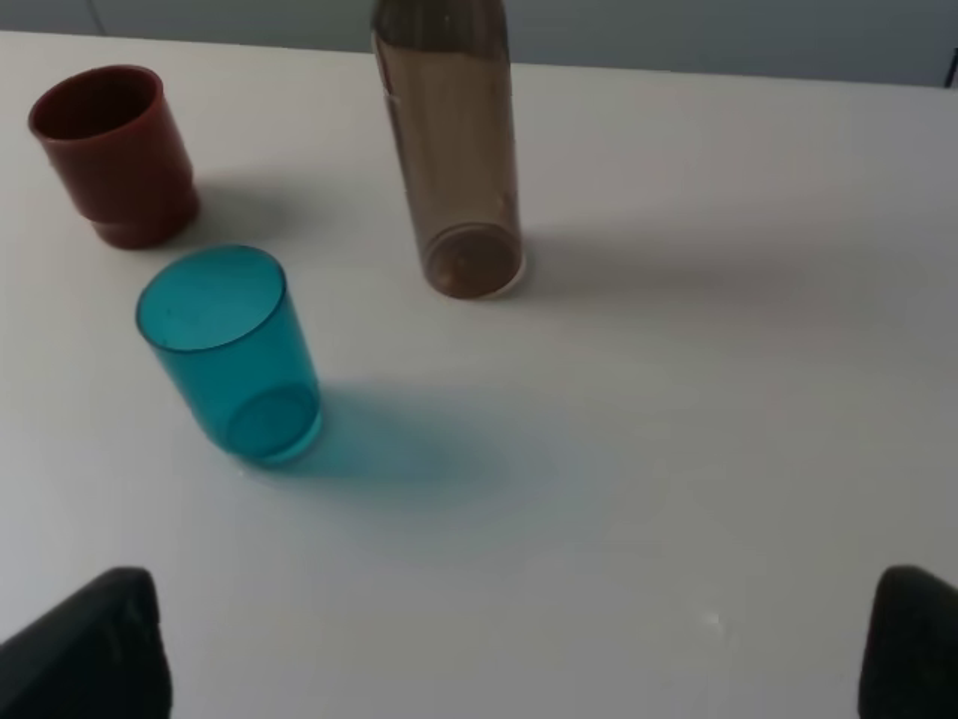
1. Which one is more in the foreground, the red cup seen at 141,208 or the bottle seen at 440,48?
bottle
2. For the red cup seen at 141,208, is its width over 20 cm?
nope
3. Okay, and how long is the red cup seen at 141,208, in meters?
0.113
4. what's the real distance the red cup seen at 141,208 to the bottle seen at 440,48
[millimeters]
254
